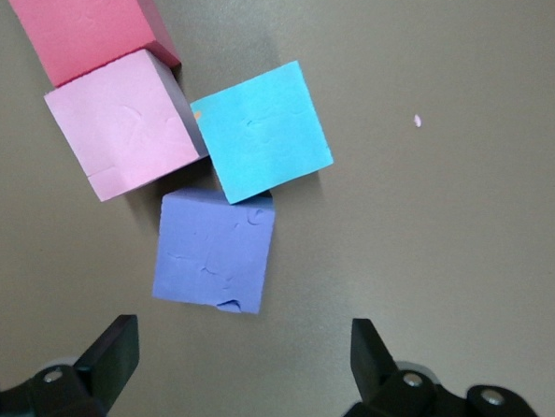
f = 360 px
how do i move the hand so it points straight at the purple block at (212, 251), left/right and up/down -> About 2.1 centimeters to the left and 3.0 centimeters up.
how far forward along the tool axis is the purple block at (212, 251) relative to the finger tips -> 4.2 centimeters or so.
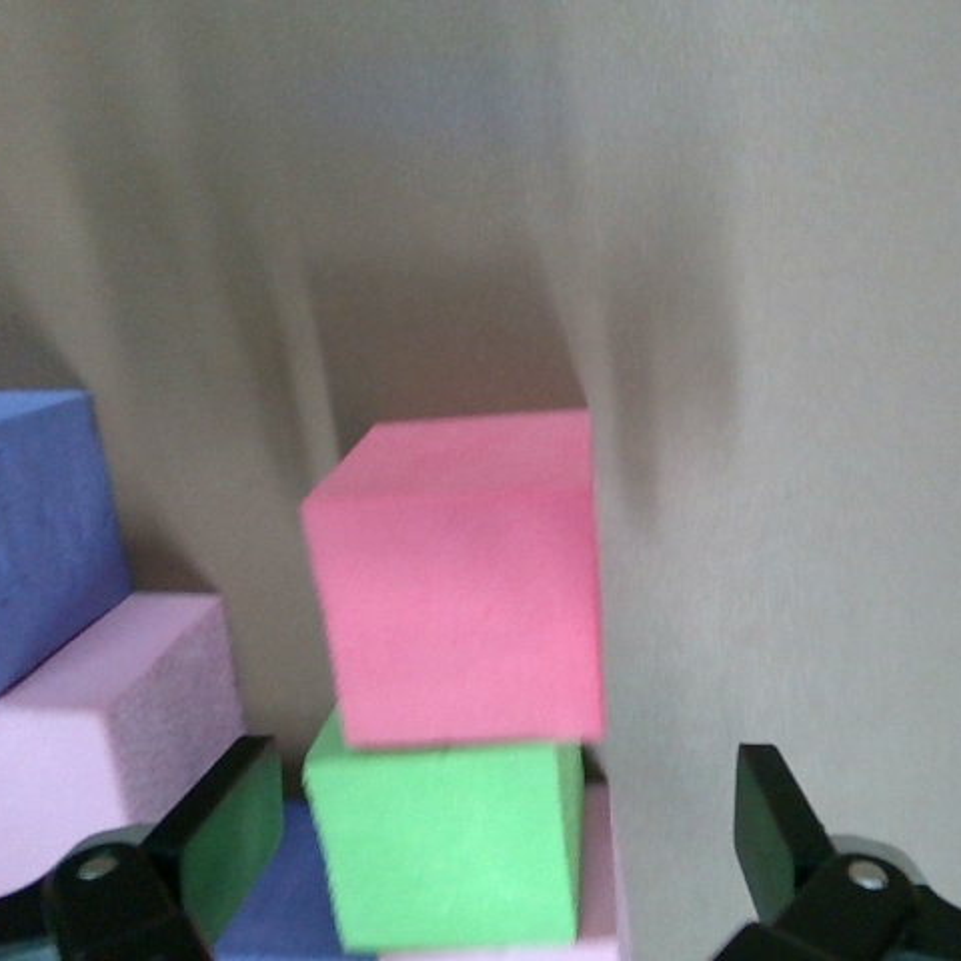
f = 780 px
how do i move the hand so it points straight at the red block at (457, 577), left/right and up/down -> About 1.0 centimeters to the left and 4.5 centimeters up.
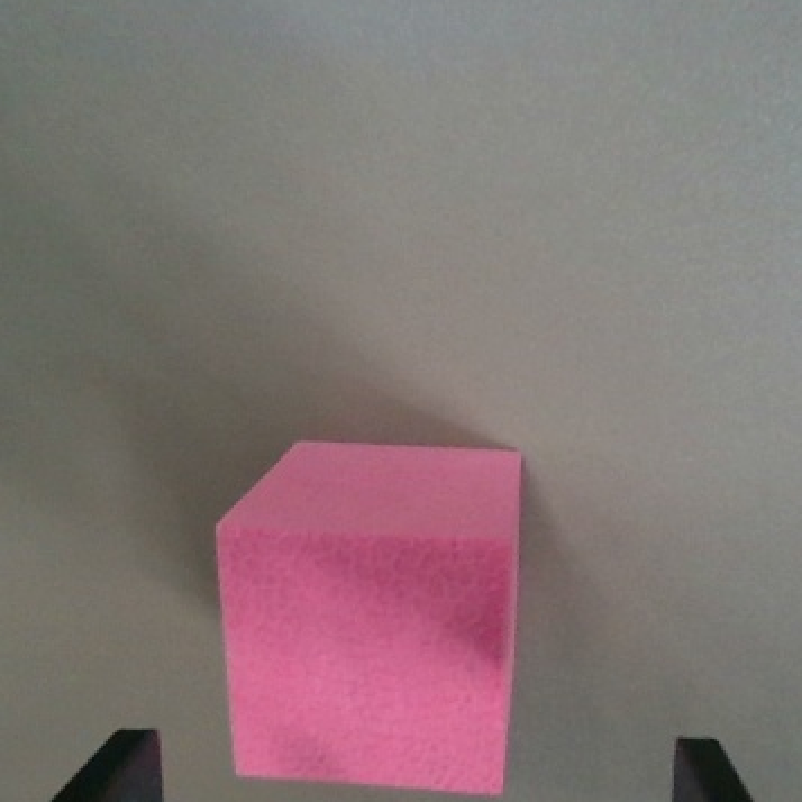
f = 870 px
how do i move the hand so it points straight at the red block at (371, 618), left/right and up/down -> About 1.0 centimeters to the left and 2.9 centimeters up.
